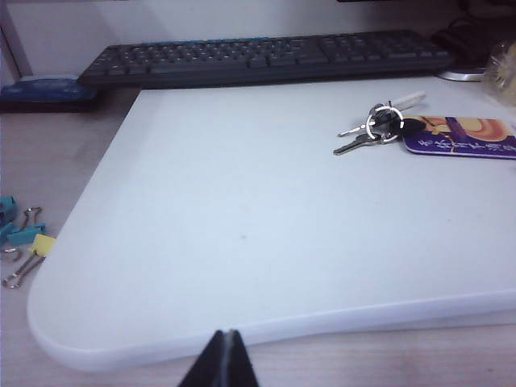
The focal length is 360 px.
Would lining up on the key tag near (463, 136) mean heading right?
yes
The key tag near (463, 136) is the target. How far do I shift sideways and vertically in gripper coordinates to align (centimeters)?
Move the gripper 18.4 centimeters right and 3.4 centimeters down.
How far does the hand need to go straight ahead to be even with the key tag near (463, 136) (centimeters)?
The key tag near (463, 136) is 24.9 centimeters ahead.
